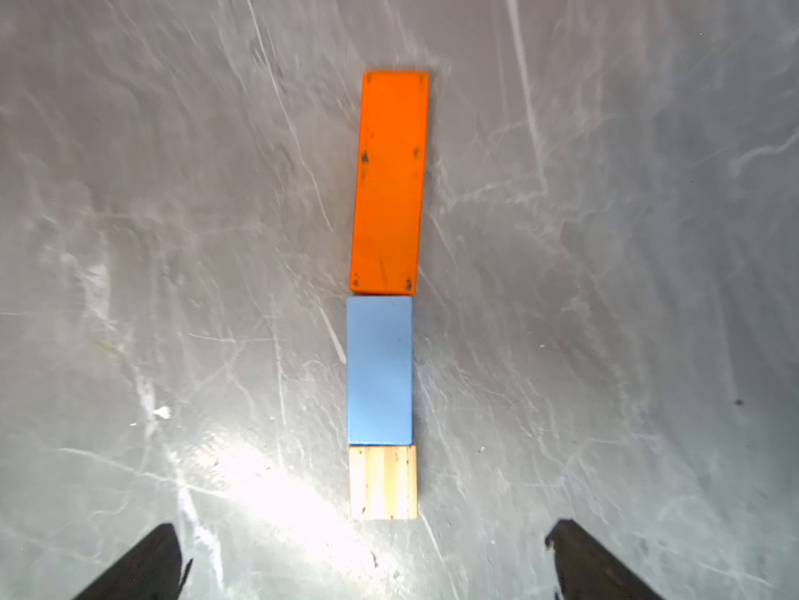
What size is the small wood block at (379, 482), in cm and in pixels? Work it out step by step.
True size ~ 2.9 cm
Opposite edges: (350, 483), (416, 481)
Size in pixels = sqrt((416 - 350)**2 + (483 - 481)**2) = 66 px
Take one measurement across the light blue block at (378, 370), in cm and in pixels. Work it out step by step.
True size ~ 2.8 cm
Opposite edges: (347, 370), (412, 370)
Size in pixels = 412 - 347 = 65 px
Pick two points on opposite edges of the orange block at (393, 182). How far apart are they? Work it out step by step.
True size ~ 2.8 cm
Opposite edges: (357, 180), (423, 184)
Size in pixels = sqrt((423 - 357)**2 + (184 - 180)**2) = 66 px
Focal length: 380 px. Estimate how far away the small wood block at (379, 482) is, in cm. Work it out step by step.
Distance from the camera = focal length * true size / size in pixels = 380 * 2.9 / 66 = 16.7 cm
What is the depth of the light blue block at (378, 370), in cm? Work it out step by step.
Distance from the camera = focal length * true size / size in pixels = 380 * 2.8 / 65 = 16.4 cm
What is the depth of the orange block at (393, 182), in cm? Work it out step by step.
Distance from the camera = focal length * true size / size in pixels = 380 * 2.8 / 66 = 16.1 cm
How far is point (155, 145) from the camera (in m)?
0.183
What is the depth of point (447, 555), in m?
0.178
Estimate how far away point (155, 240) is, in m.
0.184
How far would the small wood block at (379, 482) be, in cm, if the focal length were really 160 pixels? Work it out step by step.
Distance from the camera = focal length * true size / size in pixels = 160 * 2.9 / 66 = 7.0 cm
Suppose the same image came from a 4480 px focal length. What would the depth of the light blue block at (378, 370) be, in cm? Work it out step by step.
Distance from the camera = focal length * true size / size in pixels = 4480 * 2.8 / 65 = 193.0 cm
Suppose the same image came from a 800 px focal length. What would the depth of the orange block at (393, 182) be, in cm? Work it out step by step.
Distance from the camera = focal length * true size / size in pixels = 800 * 2.8 / 66 = 33.9 cm
